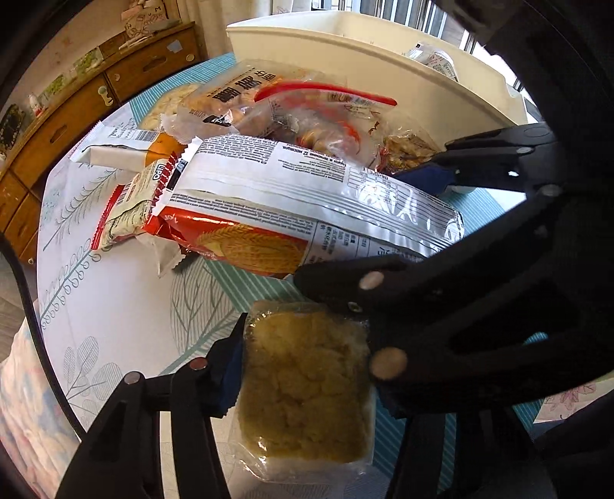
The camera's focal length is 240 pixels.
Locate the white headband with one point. I can't find the white headband in this picture.
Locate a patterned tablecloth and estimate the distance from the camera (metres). (114,299), 0.13 m
